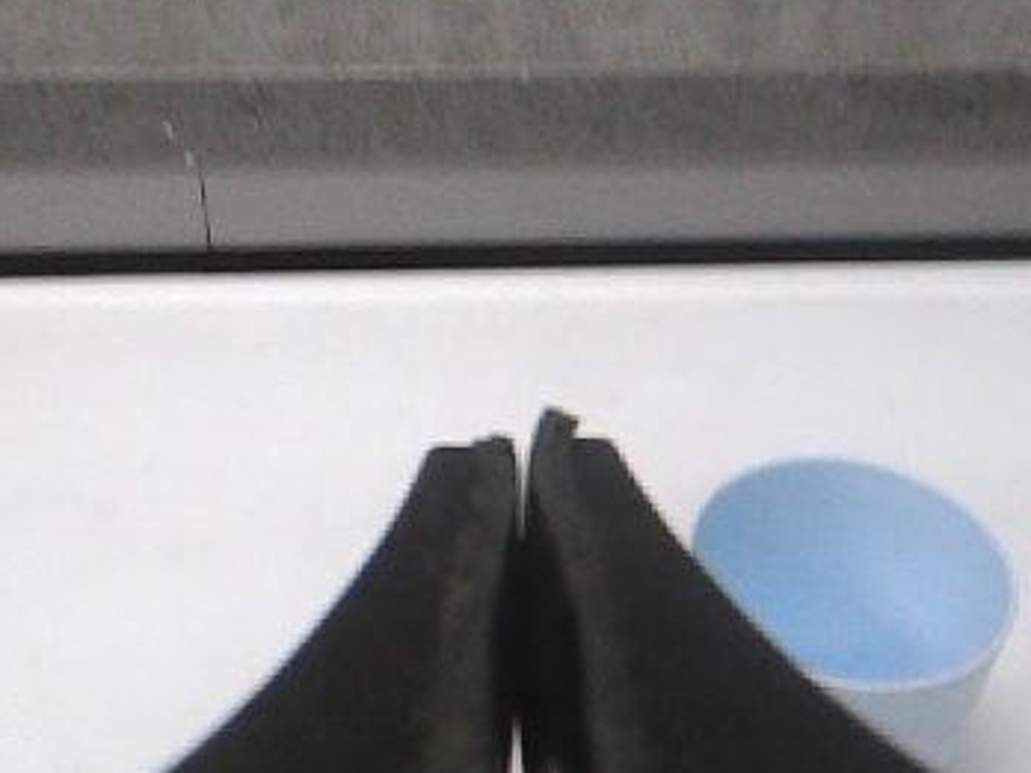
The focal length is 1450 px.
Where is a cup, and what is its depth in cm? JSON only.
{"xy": [875, 579], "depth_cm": 38.7}
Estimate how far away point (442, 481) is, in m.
0.116
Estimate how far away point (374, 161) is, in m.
0.563
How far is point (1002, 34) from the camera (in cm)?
57.4
